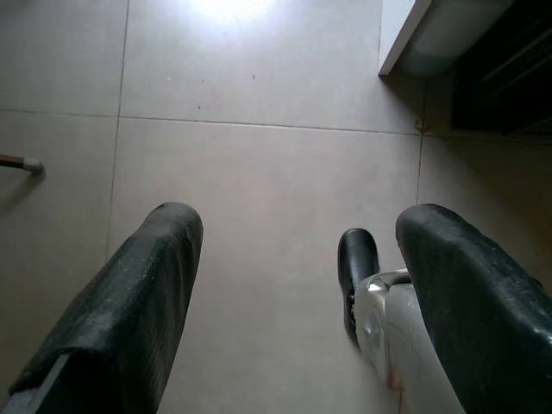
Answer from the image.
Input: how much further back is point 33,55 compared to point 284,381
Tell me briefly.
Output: Point 33,55 is 10.8 cm farther back.
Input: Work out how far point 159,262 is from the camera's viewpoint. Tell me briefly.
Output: Close to 6.8 cm.
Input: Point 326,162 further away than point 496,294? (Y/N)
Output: Y.
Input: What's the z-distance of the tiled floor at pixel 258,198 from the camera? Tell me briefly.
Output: 66.7 cm from the camera.
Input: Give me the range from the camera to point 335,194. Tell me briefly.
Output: It's roughly 65.3 cm from the lens.
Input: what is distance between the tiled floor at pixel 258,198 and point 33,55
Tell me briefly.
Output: approx 59.5 cm
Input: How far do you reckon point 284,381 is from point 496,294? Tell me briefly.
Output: Best guess: 66.8 cm.
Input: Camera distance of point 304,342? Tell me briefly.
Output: Around 64.6 cm.
